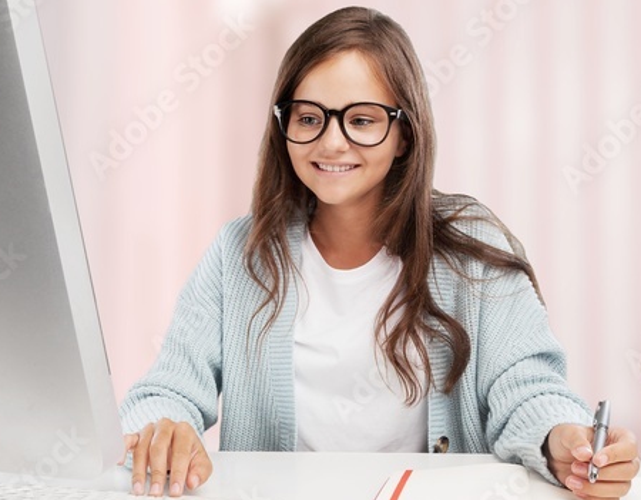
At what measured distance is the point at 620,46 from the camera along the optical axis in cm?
293

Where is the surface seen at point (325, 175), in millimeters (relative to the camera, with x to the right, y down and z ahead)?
(7, -108, 1568)

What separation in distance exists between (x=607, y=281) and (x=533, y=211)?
0.27 meters

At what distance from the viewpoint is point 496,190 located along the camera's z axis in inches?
118

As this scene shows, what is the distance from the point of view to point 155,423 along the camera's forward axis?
1137 mm

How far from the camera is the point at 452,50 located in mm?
2979

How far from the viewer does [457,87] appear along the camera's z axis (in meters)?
2.98

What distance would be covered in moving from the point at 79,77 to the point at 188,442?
7.23 ft

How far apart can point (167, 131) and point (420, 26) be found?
78 cm

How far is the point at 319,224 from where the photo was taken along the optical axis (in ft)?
5.53

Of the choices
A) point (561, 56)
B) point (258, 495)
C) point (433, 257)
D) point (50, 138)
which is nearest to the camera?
point (50, 138)

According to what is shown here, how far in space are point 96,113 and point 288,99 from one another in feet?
5.22

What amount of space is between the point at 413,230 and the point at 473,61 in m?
1.48

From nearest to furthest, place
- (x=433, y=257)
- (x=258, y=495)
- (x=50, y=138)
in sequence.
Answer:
(x=50, y=138), (x=258, y=495), (x=433, y=257)

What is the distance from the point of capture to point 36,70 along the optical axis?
1.93 feet

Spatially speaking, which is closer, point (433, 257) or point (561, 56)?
point (433, 257)

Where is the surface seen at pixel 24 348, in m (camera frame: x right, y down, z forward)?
(-0.17, 0.06, 0.64)

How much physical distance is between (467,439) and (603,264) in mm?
1568

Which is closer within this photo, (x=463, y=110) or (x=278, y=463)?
(x=278, y=463)

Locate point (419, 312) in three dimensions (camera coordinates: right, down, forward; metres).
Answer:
(0.14, 0.09, 1.53)

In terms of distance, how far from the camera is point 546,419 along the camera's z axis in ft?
3.82

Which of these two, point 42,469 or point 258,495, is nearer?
point 42,469

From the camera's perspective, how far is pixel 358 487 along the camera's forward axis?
1.12 metres
